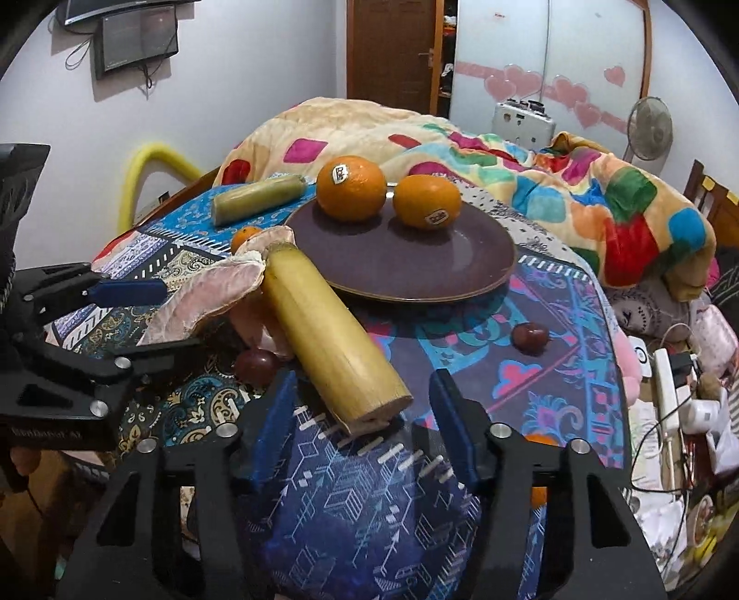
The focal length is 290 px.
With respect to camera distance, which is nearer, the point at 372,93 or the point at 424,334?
the point at 424,334

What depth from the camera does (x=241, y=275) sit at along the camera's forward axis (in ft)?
0.442

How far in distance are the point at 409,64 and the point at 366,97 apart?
545 mm

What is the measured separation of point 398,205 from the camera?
24.1cm

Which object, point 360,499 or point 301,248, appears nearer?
point 360,499

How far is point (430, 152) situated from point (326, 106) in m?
0.410

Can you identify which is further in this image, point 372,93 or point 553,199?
point 372,93

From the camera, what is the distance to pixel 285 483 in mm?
107

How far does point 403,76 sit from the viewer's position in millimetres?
1923

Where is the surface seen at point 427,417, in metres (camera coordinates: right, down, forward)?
(0.034, 0.056, 0.135)

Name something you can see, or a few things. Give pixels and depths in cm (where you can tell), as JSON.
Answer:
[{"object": "colourful blanket", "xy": [600, 194]}, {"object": "dark purple plate", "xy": [415, 263], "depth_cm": 21.9}]

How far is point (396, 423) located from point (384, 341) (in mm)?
52

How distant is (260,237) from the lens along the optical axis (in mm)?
193

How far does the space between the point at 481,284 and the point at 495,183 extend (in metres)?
0.402

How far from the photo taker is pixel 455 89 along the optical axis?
1.462m

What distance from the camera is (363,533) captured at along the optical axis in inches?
3.61

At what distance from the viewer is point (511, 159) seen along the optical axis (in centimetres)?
73.0

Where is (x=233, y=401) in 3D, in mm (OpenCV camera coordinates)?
(-68, 51, 135)
